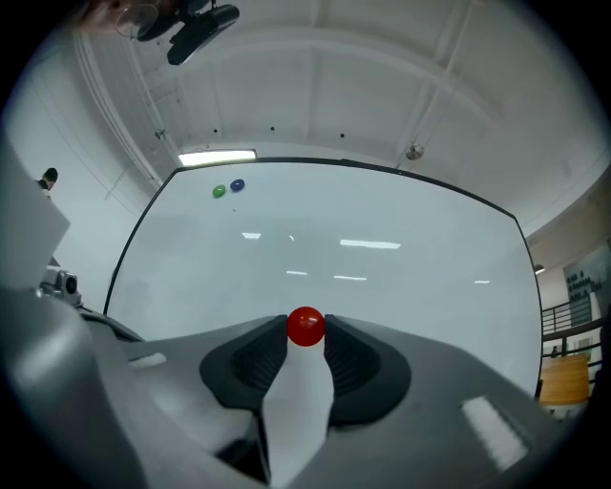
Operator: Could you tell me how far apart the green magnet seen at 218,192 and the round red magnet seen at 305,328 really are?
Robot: Best guess: 11.0 inches.
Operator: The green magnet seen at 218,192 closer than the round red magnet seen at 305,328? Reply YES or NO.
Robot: NO
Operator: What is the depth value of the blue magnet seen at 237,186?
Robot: Approximately 9.9 inches.
